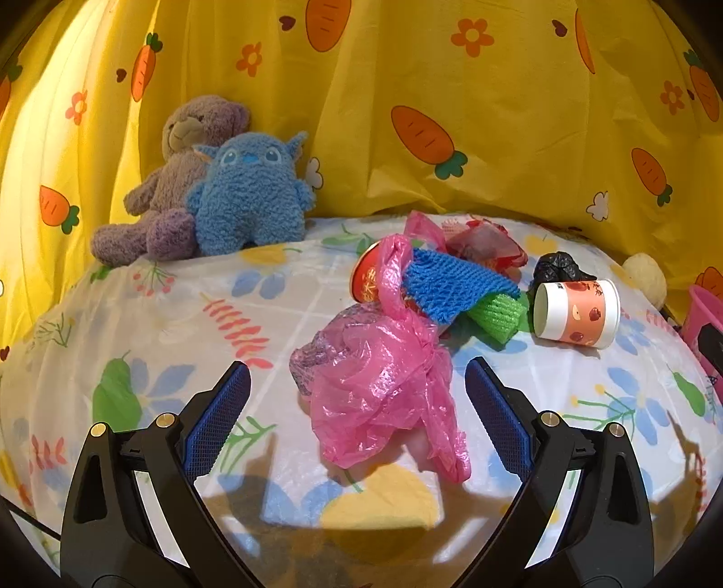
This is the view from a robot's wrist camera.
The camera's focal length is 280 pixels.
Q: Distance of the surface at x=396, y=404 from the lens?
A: The camera is 112 millimetres from the surface at x=396, y=404.
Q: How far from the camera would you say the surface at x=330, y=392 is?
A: Roughly 115 millimetres from the viewpoint.
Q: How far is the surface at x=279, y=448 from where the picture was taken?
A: I'd say 147 millimetres.
